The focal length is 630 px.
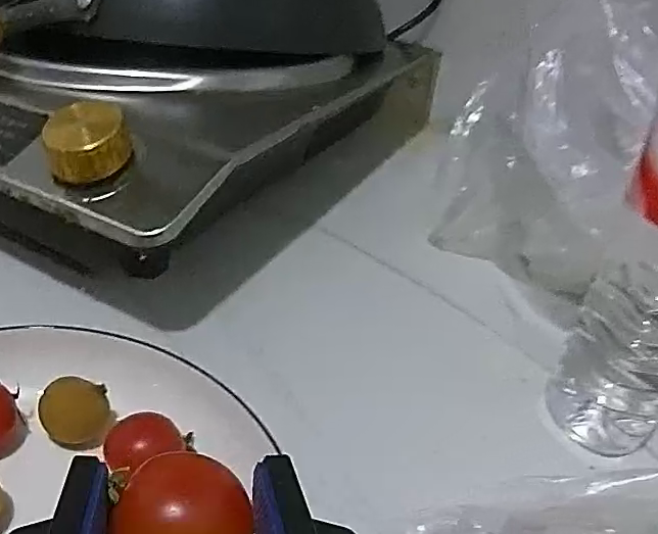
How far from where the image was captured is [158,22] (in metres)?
0.370

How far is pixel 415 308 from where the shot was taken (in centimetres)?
34.8

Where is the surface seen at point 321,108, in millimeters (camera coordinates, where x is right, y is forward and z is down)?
(-2, 356, -91)

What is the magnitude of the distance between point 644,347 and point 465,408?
0.293ft

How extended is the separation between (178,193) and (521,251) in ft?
0.755

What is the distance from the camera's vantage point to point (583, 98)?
1.022ft

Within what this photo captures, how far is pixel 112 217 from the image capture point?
249 millimetres

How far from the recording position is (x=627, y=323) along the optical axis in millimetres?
250

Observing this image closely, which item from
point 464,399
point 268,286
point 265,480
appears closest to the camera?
point 265,480

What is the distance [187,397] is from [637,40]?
0.886ft

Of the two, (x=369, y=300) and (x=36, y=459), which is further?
(x=369, y=300)

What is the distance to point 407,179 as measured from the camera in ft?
1.627

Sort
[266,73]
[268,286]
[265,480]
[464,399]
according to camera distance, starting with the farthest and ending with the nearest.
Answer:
[266,73] → [268,286] → [464,399] → [265,480]

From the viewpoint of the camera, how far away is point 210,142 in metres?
0.294

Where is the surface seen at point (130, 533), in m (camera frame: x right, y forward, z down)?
(-0.035, 0.104, 0.049)

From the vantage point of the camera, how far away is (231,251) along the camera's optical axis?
36.0cm

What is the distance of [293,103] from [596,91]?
169mm

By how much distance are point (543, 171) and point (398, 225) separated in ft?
0.398

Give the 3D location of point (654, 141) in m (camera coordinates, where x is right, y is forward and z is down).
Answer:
(0.134, 0.227, -0.051)

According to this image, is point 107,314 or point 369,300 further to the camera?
point 369,300

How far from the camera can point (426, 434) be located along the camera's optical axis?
0.267 m

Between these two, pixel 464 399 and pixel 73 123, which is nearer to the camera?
pixel 73 123

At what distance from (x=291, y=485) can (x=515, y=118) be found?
0.295 metres
